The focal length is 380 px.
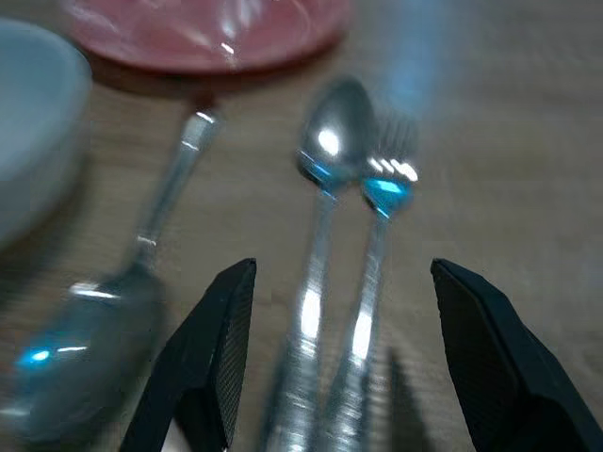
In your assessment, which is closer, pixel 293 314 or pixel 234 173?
pixel 293 314

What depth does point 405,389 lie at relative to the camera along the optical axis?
0.120 metres

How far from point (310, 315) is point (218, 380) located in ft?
0.228

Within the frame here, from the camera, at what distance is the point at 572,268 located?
5.89 inches

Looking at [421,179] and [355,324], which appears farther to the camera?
[421,179]

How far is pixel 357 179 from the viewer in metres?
0.177

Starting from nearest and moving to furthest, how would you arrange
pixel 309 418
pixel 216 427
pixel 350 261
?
pixel 216 427 → pixel 309 418 → pixel 350 261

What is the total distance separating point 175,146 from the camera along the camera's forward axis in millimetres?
191

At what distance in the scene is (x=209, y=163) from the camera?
0.183 m

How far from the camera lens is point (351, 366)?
124 mm

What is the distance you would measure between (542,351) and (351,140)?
0.131 metres

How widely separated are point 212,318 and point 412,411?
0.075 metres

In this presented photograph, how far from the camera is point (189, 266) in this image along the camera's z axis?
146 millimetres

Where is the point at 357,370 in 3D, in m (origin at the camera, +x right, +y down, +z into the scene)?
(0.018, 0.048, 0.123)

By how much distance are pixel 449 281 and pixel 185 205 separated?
115 millimetres

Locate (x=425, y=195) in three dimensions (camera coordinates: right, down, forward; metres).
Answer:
(0.056, -0.012, 0.172)

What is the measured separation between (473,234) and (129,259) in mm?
139

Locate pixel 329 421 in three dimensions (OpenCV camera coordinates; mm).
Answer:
(8, 60, 115)

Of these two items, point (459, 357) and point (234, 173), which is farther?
point (234, 173)

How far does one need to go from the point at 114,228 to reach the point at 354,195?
103 mm

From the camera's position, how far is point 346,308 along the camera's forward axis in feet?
0.448

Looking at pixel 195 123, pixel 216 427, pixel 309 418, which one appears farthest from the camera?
pixel 195 123

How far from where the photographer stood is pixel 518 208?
167 mm
